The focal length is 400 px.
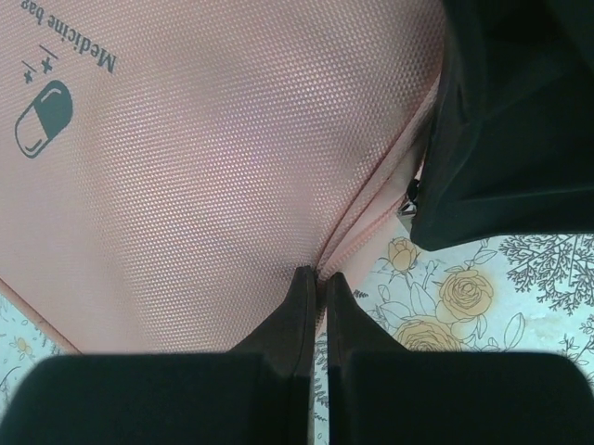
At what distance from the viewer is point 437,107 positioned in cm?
11.0

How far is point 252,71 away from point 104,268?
0.105 metres

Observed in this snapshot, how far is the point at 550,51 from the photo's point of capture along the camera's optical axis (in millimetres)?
57

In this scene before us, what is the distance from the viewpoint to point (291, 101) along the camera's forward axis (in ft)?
0.432

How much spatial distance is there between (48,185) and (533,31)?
0.191 m

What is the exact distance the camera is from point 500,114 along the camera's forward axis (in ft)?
0.248

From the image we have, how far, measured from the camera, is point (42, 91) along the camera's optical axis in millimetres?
174

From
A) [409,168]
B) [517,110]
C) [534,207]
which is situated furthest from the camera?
[409,168]

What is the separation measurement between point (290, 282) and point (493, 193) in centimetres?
7.7

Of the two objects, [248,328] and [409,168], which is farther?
[248,328]

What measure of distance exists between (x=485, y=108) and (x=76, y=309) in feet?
0.636

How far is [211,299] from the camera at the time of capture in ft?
0.518

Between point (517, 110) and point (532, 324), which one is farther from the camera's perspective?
point (532, 324)

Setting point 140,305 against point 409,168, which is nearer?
point 409,168

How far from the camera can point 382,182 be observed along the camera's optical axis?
129mm

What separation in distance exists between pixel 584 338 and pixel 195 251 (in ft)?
0.613

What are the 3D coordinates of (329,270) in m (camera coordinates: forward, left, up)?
(0.136, -0.011, -0.016)

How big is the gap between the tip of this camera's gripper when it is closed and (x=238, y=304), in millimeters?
35

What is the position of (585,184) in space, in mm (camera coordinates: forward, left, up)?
(82, -64, 9)

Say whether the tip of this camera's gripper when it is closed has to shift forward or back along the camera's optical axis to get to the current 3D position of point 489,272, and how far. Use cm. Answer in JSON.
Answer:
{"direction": "forward", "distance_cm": 4.8}

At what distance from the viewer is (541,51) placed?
0.058m

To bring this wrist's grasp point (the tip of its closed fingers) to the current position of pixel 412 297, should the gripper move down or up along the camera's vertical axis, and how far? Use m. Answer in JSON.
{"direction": "down", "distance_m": 0.021}

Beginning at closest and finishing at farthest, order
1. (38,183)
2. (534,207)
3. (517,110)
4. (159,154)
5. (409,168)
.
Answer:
(517,110), (534,207), (409,168), (159,154), (38,183)

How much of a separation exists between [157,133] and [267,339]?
0.336ft

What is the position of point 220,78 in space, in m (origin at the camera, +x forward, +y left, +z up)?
(0.141, 0.026, 0.050)

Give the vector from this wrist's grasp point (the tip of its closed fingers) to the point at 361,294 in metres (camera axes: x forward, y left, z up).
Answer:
(0.081, -0.027, -0.022)

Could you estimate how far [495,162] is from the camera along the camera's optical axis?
92 mm
